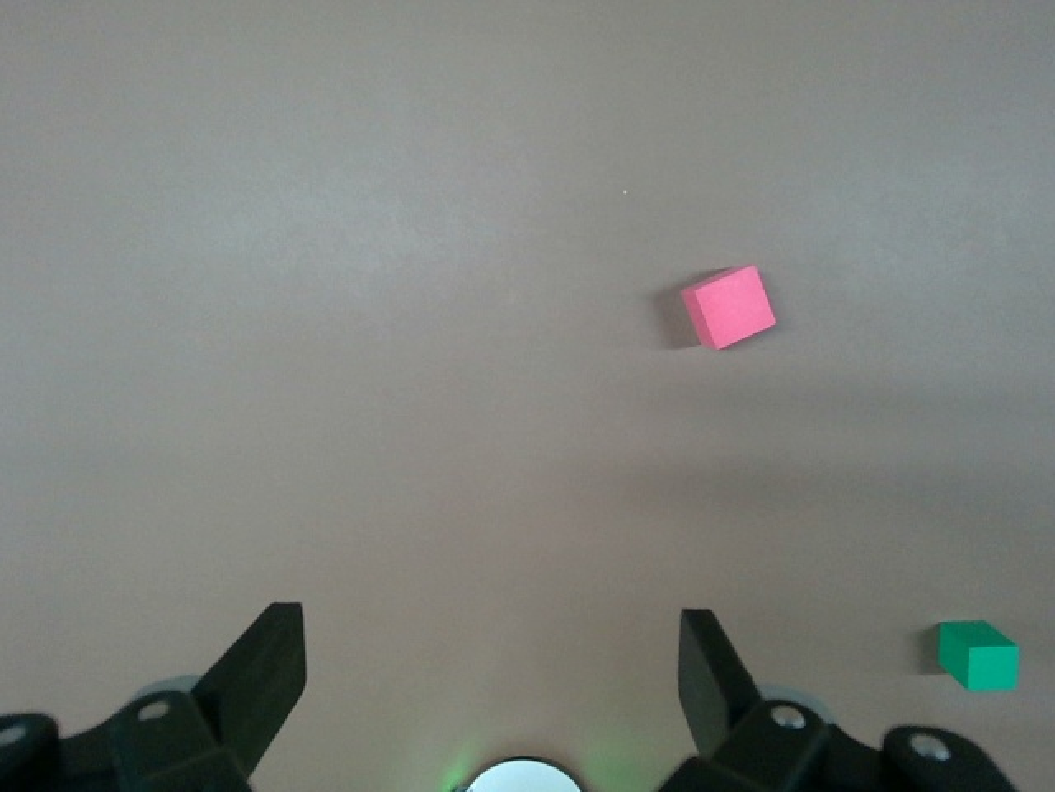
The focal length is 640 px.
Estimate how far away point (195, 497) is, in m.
0.687
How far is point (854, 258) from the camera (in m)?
0.628
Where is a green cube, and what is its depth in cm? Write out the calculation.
Pixel: (976, 652)
Edges: (978, 621), (978, 690)
Apparent size = 690 - 621 = 69 px
Real size: about 7.1 cm
Distance = focal length * real size / apparent size = 640 * 7.1 / 69 = 65.9 cm
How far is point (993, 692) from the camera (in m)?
0.704
